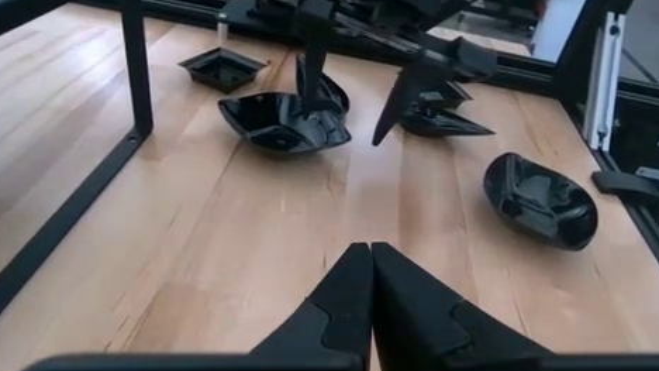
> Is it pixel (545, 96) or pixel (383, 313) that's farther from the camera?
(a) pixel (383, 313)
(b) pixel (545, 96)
b
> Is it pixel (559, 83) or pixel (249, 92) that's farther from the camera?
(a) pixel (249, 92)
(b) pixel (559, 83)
b
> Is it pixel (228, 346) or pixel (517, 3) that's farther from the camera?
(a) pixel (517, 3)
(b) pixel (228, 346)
a
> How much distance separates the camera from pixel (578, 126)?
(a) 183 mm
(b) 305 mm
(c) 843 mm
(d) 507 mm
d
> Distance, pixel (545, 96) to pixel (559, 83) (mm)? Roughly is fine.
21 mm
